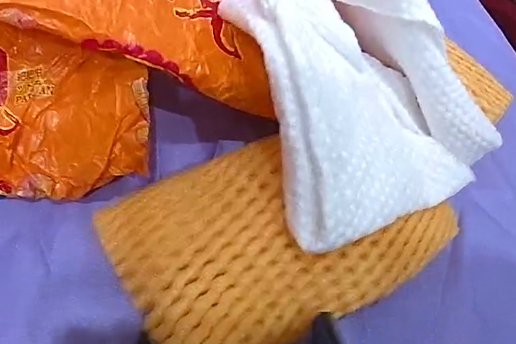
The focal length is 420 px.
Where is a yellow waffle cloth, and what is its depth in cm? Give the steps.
Position in the image: (202, 248)
Opposite edges: (238, 150), (319, 313)
Span in pixels = sqrt((319 - 238)^2 + (313 - 150)^2) = 182 px
Actual span: about 5.5 cm
Depth = focal length * actual span / span in pixels = 420 * 5.5 / 182 = 12.7 cm
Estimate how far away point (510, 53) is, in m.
0.25
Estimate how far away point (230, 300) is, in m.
0.11
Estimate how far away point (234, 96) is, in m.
0.14
